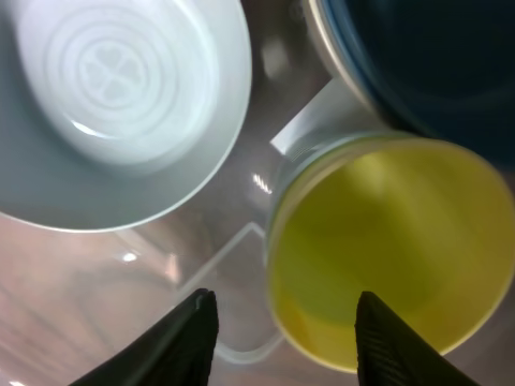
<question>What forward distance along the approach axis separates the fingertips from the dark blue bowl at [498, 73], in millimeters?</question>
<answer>127 millimeters</answer>
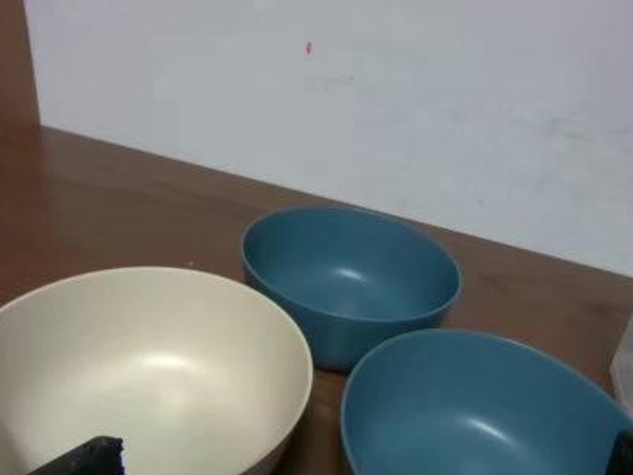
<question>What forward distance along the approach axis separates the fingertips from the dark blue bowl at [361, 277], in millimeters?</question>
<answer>348 millimeters</answer>
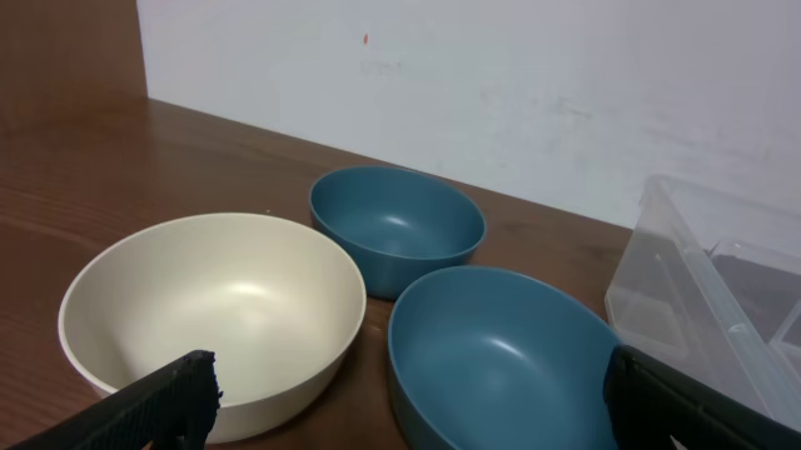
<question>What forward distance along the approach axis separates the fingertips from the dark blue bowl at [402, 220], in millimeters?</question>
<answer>350 millimeters</answer>
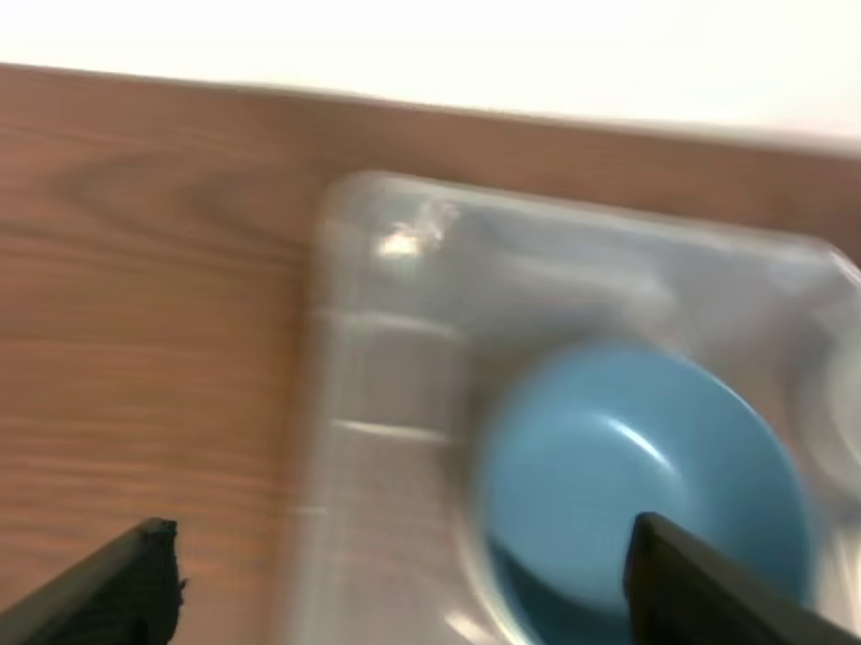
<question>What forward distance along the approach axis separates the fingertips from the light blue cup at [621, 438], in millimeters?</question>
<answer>222 millimeters</answer>
